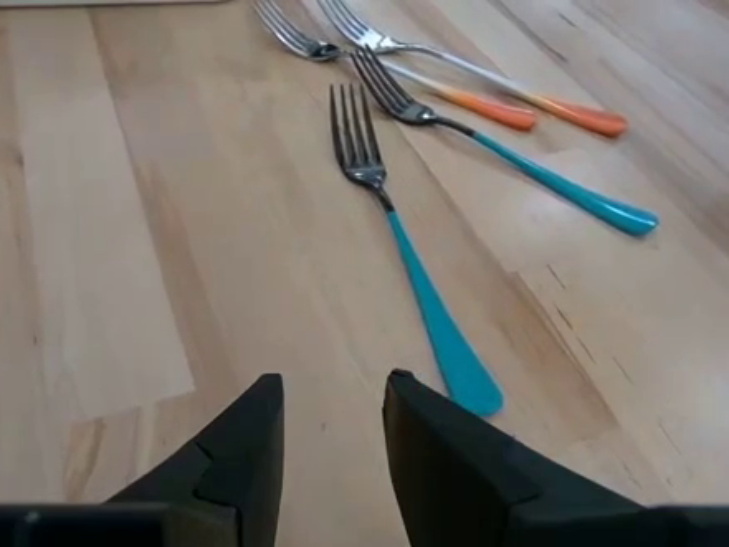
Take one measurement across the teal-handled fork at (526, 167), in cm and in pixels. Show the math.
Physical size ~ 17.5 cm
Edges: (356, 69), (644, 235)
Apparent size = sqrt((644 - 356)**2 + (235 - 69)**2) = 332 px
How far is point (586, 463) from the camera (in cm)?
18.1
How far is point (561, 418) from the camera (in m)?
0.190
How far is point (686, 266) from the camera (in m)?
0.242
